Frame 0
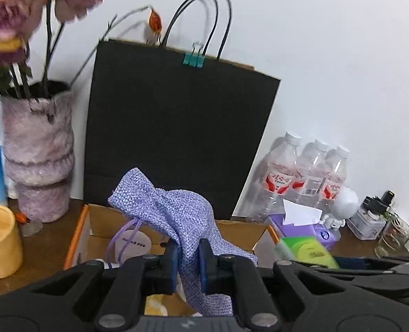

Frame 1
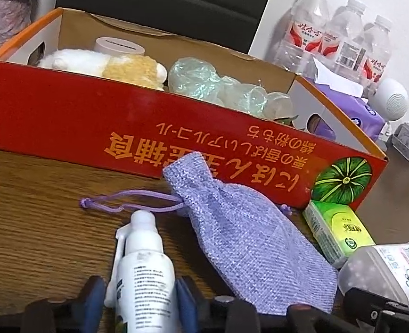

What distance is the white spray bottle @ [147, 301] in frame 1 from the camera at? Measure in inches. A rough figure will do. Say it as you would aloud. five inches
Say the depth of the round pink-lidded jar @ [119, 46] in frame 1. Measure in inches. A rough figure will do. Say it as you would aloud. fourteen inches
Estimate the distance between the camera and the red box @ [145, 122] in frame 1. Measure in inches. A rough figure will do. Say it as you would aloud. nine inches
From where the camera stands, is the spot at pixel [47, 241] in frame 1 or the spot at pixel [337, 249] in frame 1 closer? the spot at pixel [47, 241] in frame 1
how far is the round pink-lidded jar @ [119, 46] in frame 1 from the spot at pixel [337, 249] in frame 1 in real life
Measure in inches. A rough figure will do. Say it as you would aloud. eleven inches
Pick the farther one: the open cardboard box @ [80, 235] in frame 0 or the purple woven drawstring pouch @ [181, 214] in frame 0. the open cardboard box
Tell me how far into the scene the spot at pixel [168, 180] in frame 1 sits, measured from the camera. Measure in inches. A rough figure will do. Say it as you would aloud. eight inches
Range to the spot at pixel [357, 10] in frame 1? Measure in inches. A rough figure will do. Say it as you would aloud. twenty inches
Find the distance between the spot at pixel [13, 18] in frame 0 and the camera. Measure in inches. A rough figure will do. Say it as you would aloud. seven inches
